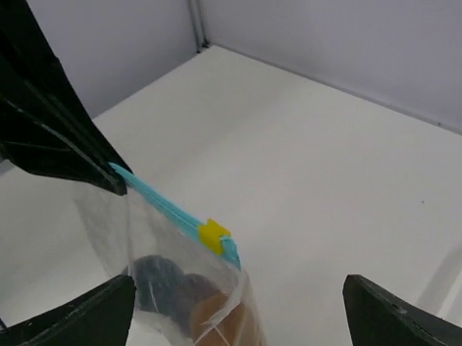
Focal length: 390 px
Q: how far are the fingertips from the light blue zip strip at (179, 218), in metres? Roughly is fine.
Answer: Roughly 0.05 metres.
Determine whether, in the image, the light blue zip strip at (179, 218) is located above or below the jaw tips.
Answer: Above.
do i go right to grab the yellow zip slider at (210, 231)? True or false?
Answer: False.
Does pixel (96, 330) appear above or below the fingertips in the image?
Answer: Below.
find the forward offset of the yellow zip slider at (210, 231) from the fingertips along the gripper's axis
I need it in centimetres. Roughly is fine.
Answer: Roughly 2 centimetres.
